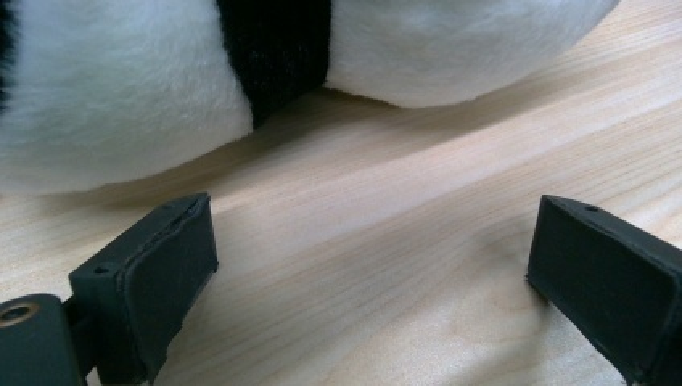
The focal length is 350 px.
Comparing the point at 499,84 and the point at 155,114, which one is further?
the point at 499,84

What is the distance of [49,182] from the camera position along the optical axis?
7.7 cm

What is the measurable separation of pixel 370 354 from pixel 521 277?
4.9cm

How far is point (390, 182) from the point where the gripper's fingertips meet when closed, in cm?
1.3

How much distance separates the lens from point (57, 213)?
11.0 cm

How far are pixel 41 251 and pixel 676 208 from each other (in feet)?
0.656

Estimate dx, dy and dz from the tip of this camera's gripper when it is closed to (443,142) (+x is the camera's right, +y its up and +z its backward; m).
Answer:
(0.027, 0.026, -0.012)

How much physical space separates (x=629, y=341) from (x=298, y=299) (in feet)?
0.239

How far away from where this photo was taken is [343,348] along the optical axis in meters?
0.091

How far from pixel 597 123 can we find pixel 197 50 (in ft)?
0.458

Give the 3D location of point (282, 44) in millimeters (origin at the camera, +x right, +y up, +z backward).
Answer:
(-13, 34, -79)

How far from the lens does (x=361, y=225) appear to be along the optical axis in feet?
0.355

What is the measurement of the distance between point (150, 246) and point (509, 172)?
0.109 m

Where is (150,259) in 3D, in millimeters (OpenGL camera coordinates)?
(-35, -12, -64)

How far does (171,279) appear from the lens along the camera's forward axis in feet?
0.230

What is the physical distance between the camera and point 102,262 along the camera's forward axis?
60 millimetres

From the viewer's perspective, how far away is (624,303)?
0.210 feet

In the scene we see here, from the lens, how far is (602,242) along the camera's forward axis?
0.223ft

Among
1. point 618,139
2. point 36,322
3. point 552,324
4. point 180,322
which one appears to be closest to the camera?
point 36,322

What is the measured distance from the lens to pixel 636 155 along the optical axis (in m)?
0.123

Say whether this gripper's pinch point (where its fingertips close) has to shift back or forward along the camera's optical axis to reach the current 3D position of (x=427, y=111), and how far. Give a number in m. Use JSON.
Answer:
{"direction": "forward", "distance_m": 0.019}

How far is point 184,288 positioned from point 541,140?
0.124 m

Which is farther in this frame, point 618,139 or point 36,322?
point 618,139

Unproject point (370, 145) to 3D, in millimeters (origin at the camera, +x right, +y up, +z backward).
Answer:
(11, 17, -124)

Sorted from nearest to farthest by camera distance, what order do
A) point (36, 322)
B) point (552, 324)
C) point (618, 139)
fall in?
point (36, 322)
point (552, 324)
point (618, 139)

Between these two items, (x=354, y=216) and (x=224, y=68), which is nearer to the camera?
(x=224, y=68)

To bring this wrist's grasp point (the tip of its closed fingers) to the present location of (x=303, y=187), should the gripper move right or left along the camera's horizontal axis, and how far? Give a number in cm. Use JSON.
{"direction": "left", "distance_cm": 2.2}
